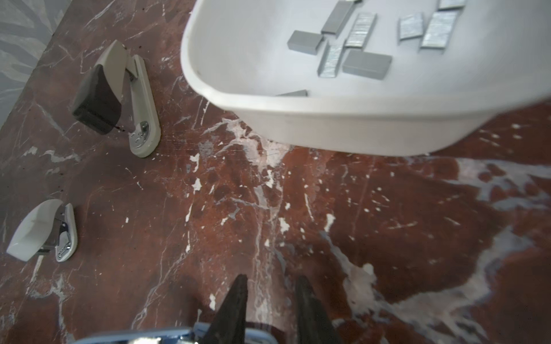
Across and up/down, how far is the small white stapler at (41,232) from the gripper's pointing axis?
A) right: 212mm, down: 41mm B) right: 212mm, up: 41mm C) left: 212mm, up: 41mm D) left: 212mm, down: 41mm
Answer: D
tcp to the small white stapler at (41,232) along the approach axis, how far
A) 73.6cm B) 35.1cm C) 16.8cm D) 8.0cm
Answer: D
